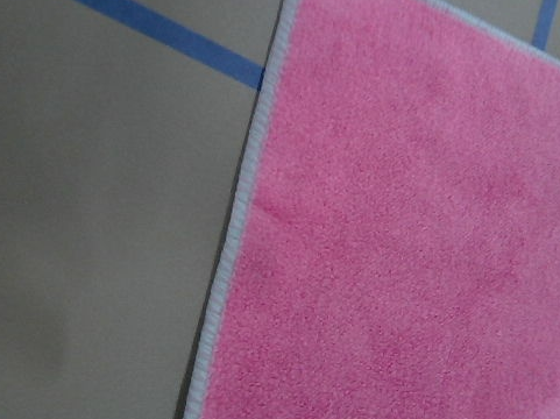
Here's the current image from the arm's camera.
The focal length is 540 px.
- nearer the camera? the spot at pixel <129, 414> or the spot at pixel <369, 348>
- the spot at pixel <129, 414>
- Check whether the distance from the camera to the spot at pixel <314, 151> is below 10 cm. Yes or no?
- no
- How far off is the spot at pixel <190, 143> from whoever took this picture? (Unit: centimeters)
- 21.2 cm
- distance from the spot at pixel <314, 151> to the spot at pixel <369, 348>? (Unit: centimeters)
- 9.0 cm
